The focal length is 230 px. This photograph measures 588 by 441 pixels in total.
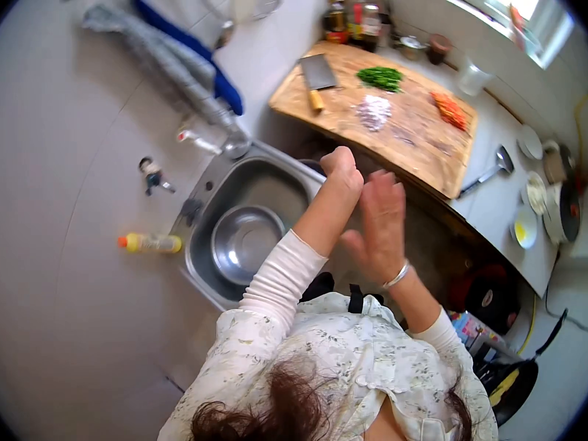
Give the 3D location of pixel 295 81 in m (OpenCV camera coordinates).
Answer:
(0.009, -0.482, 0.685)

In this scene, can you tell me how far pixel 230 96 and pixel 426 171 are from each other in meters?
0.593

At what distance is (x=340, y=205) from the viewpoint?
1.050ft

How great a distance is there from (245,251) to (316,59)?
0.750m

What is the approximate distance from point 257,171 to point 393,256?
0.551 m

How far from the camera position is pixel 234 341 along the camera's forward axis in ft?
0.751

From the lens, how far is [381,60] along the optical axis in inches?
26.02

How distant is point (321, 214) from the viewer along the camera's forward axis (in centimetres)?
32.2

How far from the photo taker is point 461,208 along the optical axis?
1.880 ft

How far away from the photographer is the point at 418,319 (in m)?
0.302

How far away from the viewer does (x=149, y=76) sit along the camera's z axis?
30.1cm

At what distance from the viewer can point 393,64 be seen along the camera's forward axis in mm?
648

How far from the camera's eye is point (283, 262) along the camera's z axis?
12.43 inches

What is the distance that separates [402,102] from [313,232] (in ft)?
1.969

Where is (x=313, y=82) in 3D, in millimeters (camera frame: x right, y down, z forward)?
(70, -464, 659)

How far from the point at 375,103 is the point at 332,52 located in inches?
12.59

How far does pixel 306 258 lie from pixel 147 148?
44.5cm

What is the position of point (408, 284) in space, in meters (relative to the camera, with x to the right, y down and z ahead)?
(0.172, 0.095, 0.301)
